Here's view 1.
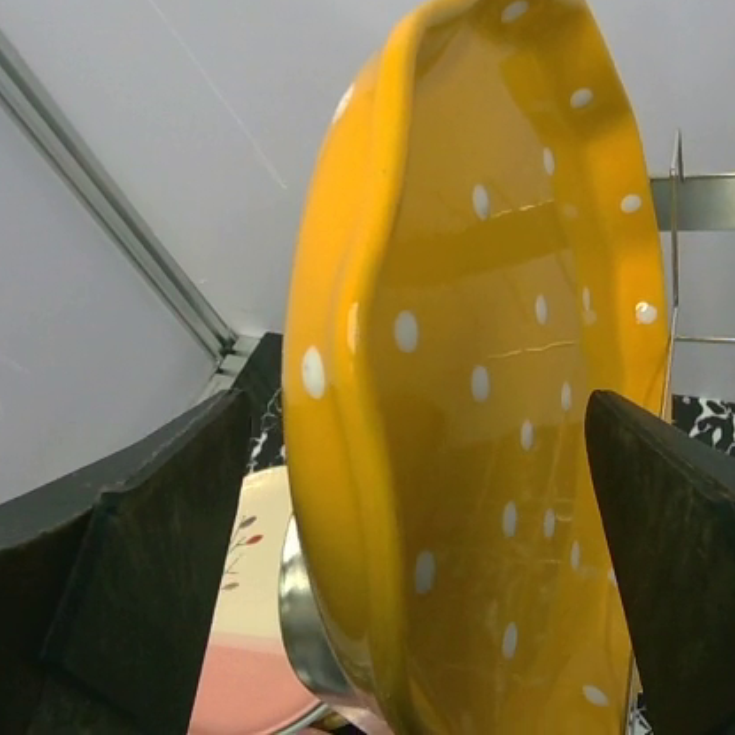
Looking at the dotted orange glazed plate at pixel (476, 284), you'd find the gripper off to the left in this shot.
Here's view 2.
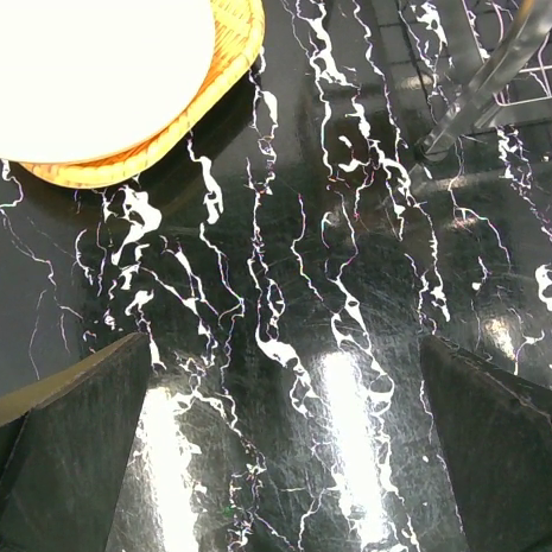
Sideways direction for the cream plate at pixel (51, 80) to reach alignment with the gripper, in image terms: right.
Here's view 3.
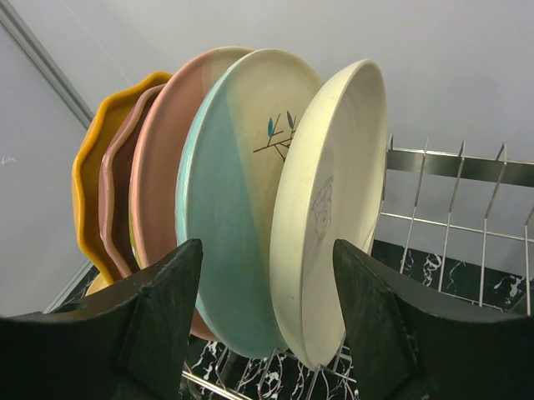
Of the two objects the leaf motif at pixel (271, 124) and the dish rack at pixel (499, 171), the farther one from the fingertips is the dish rack.
